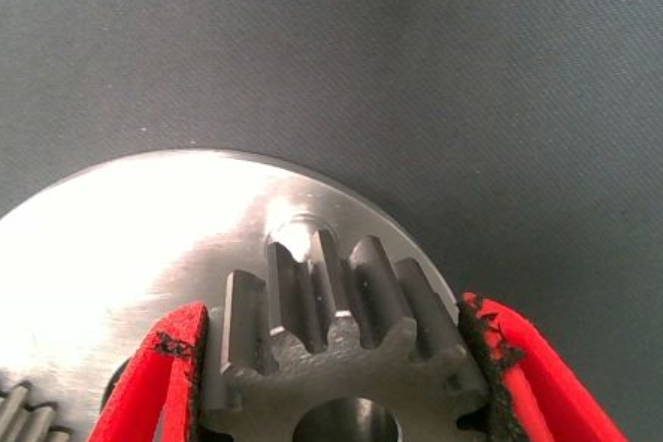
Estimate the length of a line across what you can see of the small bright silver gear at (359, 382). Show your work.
Physical size ~ 3.8 cm
Edge pixels: (205, 379), (484, 385)
Apparent size = sqrt((484 - 205)**2 + (385 - 379)**2) = 279 px
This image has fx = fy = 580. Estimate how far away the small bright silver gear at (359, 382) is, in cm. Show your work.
Distance from the camera = focal length * physical size / apparent size = 580 * 3.8 / 279 = 7.9 cm
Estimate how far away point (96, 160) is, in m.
0.131
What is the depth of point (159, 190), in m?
0.129
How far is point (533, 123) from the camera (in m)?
0.135
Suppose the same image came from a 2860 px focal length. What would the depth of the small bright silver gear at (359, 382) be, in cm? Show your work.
Distance from the camera = focal length * physical size / apparent size = 2860 * 3.8 / 279 = 39.0 cm
